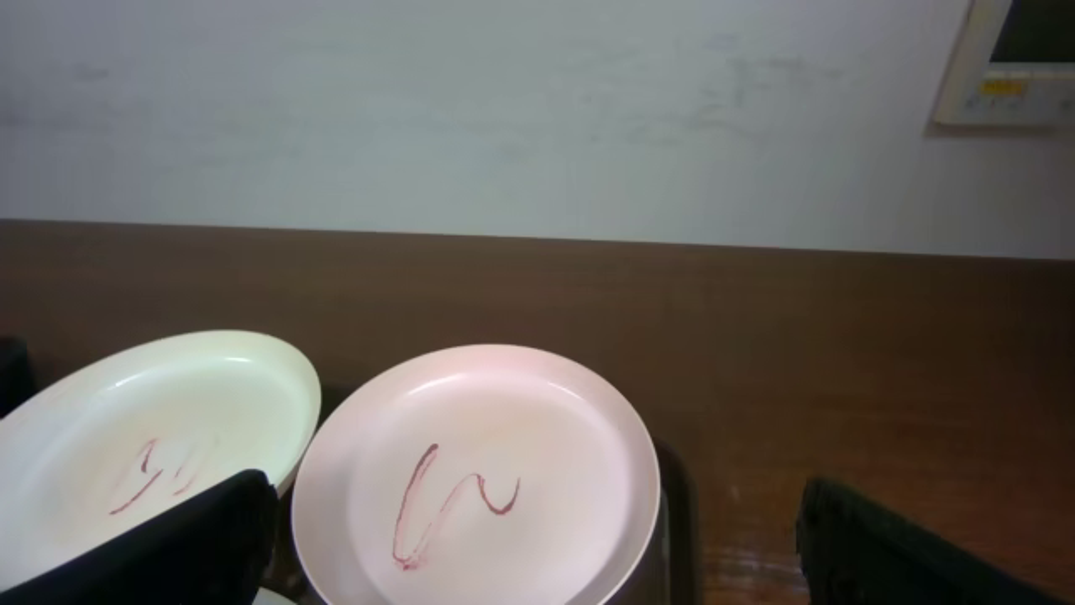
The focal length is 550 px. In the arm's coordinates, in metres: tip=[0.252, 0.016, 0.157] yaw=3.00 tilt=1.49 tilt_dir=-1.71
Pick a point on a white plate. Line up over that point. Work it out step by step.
White plate: pixel (479, 481)
Spot straight below the gripper: below the picture
Gap right in the picture ≈ -0.030 m
Gap up in the picture ≈ 0.141 m
Picture right, in the arm's axes = (cos(yaw), sin(yaw)) = (cos(3.00), sin(3.00)) = (-0.990, 0.141)
Picture up, in the arm's axes = (-sin(yaw), cos(yaw)) = (-0.141, -0.990)
Move = gap right × picture right + gap up × picture up = -0.030 × (-0.990, 0.141) + 0.141 × (-0.141, -0.990) = (0.010, -0.144) m
Target = tip + move = (0.252, 0.016) + (0.010, -0.144) = (0.262, -0.128) m
Distance to move = √(0.010² + (-0.144)²) = 0.144 m
Lined up already (within 0.02 m)? 0.144 ≥ 0.02, so no
